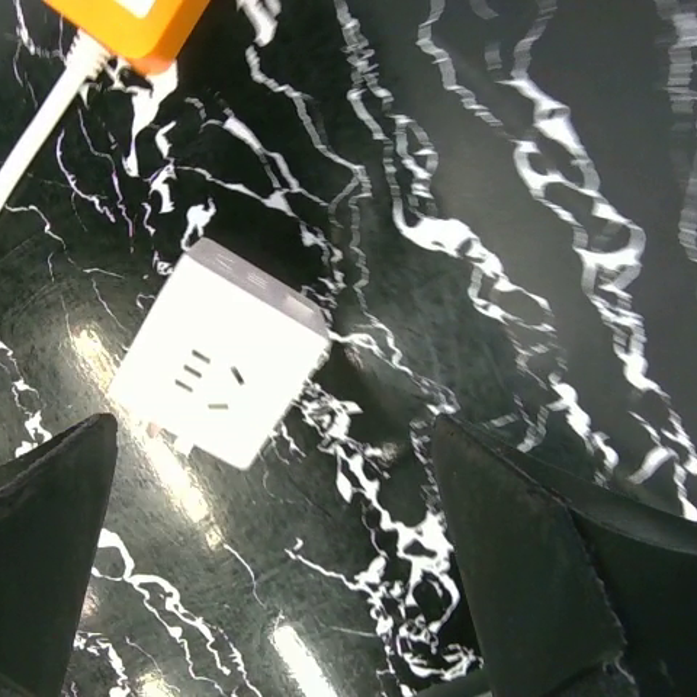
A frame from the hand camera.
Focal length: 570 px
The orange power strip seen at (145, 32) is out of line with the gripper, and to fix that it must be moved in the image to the right.
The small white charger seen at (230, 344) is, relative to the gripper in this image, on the left.
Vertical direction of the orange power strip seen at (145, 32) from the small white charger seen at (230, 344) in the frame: up
